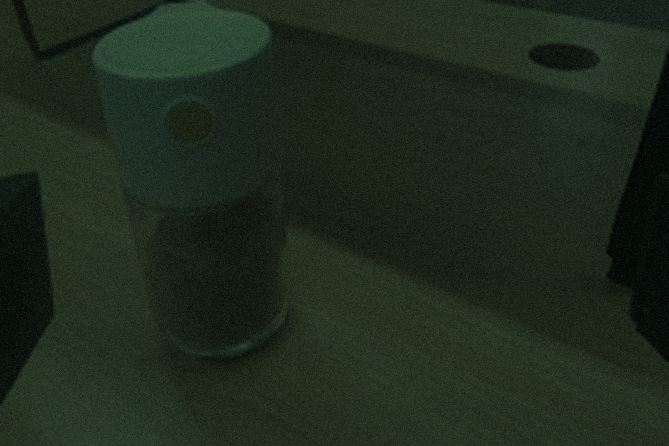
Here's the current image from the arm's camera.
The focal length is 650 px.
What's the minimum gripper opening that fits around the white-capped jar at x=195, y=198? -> To grasp the white-capped jar at x=195, y=198, the gripper must open about 7 cm.
